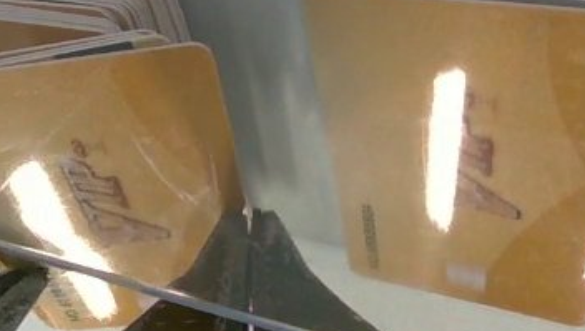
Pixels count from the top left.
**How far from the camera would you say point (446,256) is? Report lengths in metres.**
approximately 0.158 m

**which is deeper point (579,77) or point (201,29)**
point (201,29)

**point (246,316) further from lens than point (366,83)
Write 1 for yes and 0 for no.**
0

